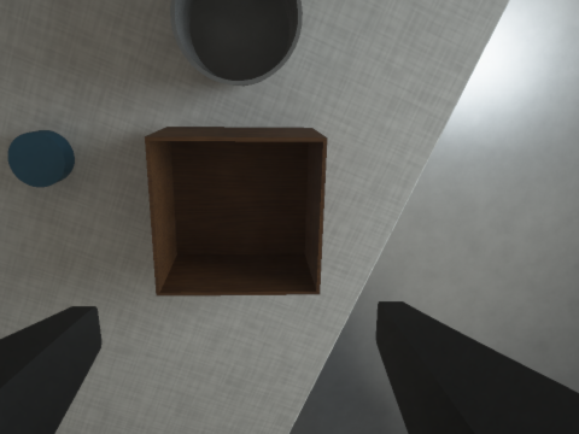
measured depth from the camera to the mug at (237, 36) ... 14.1 inches.
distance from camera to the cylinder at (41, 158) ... 14.0 inches.
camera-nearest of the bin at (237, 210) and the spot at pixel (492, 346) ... The bin at (237, 210).
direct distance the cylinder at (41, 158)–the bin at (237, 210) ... 6.8 inches.
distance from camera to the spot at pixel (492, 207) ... 43.8 inches.
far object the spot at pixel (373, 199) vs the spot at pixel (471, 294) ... The spot at pixel (471, 294).
